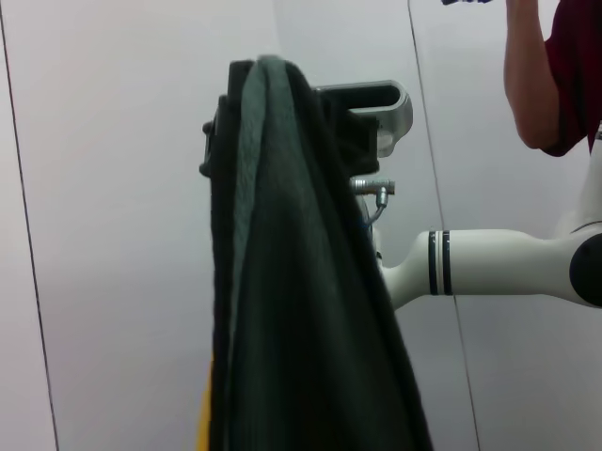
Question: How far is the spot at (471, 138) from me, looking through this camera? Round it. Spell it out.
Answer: one hundred nineteen centimetres

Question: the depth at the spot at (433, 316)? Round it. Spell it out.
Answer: one hundred fourteen centimetres

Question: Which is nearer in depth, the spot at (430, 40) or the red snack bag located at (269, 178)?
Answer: red snack bag not visible

